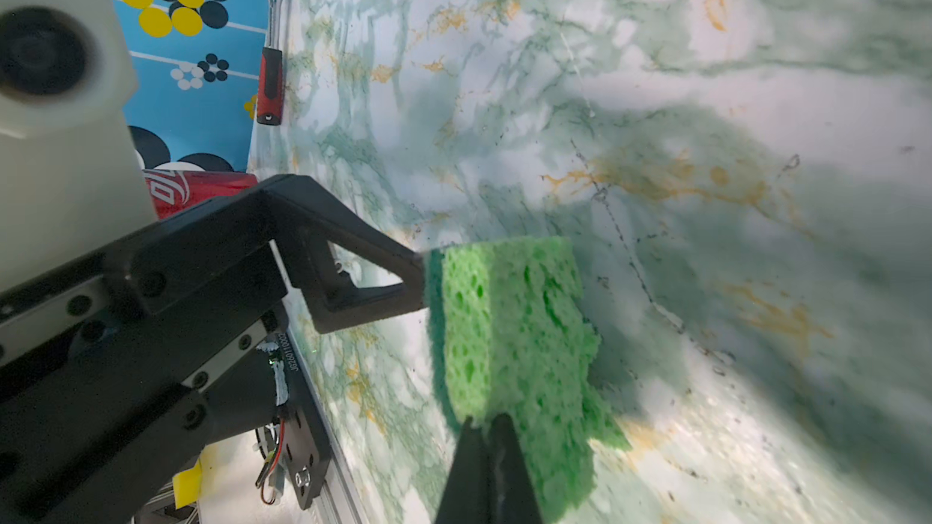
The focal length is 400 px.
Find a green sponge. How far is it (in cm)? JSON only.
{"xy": [491, 324], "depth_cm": 9.2}
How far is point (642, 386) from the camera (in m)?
0.133
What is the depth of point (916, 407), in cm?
8.8
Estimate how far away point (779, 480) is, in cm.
10.6
